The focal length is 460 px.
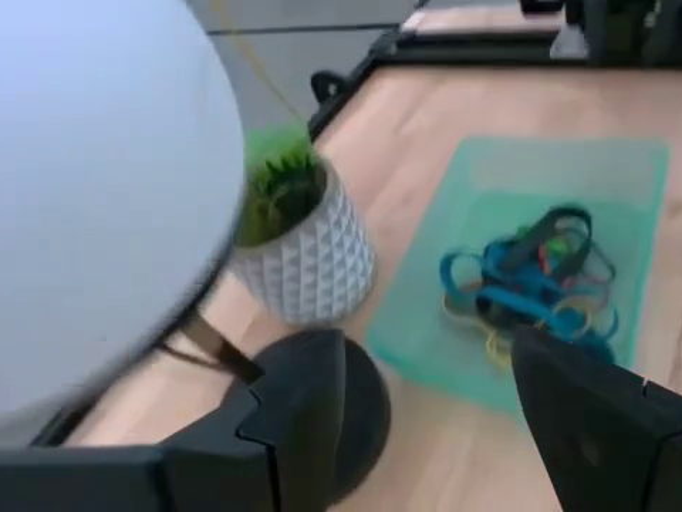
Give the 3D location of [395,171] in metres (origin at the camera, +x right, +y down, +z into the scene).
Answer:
(0.068, -0.103, 0.557)

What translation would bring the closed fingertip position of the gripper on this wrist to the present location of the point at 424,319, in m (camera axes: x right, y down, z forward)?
(0.057, 0.038, 0.311)

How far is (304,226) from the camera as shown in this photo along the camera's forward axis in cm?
37.9

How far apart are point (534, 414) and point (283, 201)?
0.302 meters

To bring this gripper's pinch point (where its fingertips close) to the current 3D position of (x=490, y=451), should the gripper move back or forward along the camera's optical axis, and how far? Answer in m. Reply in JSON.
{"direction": "forward", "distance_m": 0.223}

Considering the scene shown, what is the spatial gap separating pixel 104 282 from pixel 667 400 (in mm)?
189

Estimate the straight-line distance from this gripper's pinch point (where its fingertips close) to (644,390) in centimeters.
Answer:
4.9

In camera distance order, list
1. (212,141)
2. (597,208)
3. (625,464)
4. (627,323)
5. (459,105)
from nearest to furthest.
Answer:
(625,464) → (212,141) → (627,323) → (597,208) → (459,105)

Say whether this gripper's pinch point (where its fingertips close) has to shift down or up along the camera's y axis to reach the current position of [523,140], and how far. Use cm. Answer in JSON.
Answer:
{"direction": "up", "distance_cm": 13.4}

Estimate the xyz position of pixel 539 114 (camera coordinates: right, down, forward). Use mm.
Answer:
(239, -170, 534)

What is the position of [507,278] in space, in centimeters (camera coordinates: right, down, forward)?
(14.6, 1.9, 38.9)

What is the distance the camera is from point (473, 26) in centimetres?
69.6

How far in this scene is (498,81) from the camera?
23.66 inches

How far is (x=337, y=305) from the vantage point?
1.440 feet

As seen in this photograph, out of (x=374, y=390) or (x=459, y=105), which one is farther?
(x=459, y=105)

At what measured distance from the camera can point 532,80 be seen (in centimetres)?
57.9

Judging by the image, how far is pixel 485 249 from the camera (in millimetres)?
423

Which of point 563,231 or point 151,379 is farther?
point 151,379

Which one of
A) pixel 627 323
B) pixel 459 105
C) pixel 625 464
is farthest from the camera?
pixel 459 105

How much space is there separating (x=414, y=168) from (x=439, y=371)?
0.865ft

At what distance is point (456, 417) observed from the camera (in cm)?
35.5

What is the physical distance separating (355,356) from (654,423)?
345mm

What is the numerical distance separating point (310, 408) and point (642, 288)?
15.23 inches

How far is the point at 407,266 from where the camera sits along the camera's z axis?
1.507 ft

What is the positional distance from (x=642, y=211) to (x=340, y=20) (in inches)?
105.72

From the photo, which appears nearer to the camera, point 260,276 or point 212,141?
point 212,141

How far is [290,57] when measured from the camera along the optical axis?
2.632 m
